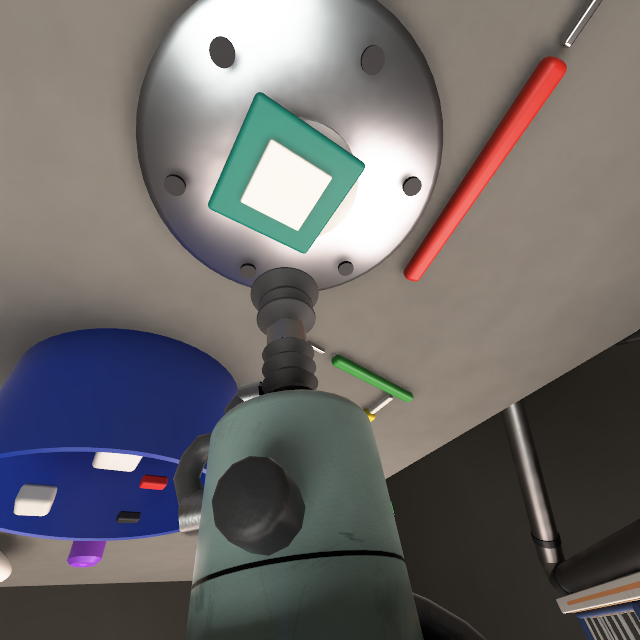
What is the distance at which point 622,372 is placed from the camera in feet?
5.494

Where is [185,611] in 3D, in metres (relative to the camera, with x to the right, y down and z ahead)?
(-0.827, 1.792, 2.064)

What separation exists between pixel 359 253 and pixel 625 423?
6.678 feet

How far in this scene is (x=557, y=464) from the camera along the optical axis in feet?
5.837

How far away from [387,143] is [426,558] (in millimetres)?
2712

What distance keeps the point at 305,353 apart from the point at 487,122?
0.210 metres

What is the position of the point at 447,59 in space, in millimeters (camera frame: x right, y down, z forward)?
(72, -147, 189)

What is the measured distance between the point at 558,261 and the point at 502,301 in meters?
0.057

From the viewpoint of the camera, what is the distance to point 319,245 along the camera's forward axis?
0.815ft

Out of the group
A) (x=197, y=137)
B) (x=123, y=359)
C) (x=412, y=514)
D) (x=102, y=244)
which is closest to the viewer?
(x=197, y=137)

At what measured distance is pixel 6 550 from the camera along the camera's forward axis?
0.680 meters

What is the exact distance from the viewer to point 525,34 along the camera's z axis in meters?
0.185

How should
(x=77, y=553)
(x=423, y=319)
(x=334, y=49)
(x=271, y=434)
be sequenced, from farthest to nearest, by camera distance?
(x=77, y=553) → (x=423, y=319) → (x=334, y=49) → (x=271, y=434)

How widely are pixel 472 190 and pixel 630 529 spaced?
0.548 meters

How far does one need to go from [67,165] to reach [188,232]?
0.076 m

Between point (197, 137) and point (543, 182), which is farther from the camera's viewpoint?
point (543, 182)

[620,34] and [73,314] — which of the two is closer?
[620,34]

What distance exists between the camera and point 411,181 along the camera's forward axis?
8.58 inches

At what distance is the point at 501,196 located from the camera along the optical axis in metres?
0.253

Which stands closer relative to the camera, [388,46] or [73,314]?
[388,46]

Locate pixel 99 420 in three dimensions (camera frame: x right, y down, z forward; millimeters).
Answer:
(-158, 72, 240)

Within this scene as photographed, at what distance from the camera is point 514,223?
10.69 inches

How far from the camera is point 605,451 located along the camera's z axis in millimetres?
1632
